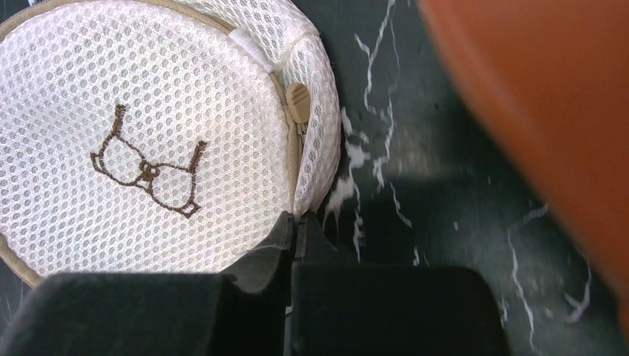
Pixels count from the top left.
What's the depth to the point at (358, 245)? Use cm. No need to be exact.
About 15 cm.
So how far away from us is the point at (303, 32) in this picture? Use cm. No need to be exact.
Roughly 13 cm from the viewpoint.
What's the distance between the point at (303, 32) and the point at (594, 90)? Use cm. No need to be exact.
About 11 cm.
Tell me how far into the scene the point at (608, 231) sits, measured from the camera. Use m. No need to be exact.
I'd estimate 0.11 m.
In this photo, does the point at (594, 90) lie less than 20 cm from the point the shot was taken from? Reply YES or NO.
YES
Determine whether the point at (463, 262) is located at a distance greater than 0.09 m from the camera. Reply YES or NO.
YES
